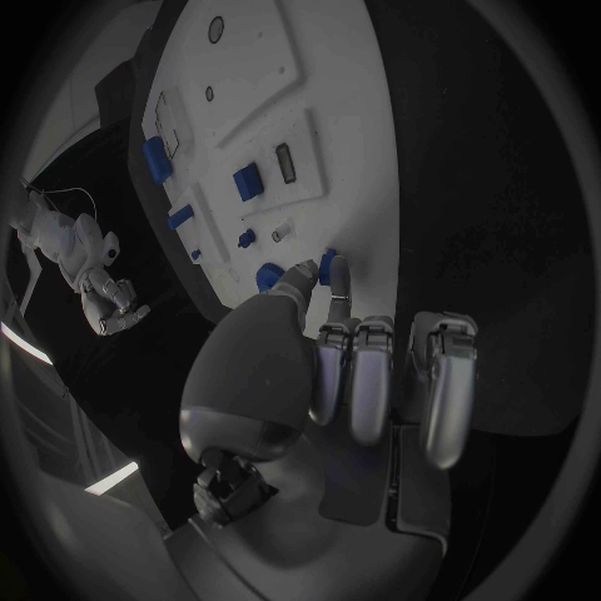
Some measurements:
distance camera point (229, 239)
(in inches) 9.0 inches.
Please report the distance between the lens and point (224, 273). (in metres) 0.303 metres.
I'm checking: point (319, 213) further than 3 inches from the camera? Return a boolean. True
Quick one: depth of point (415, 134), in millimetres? 68 millimetres.
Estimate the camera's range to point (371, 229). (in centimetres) 11.7 centimetres.
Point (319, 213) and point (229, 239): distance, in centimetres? 15.5 centimetres.
